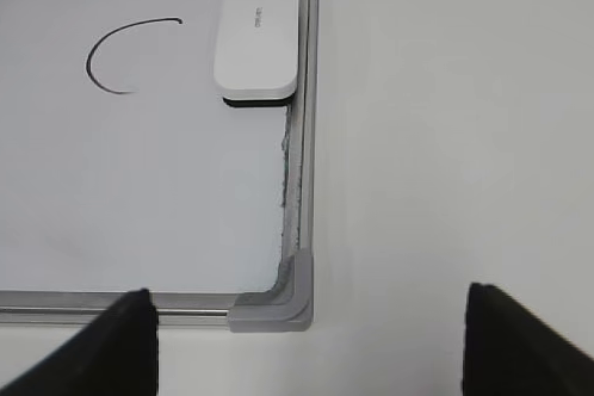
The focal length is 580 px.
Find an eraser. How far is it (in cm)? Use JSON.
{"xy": [258, 38], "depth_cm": 45.3}
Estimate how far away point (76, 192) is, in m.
0.396
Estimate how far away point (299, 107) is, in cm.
42.8
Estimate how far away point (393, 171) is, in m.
0.404
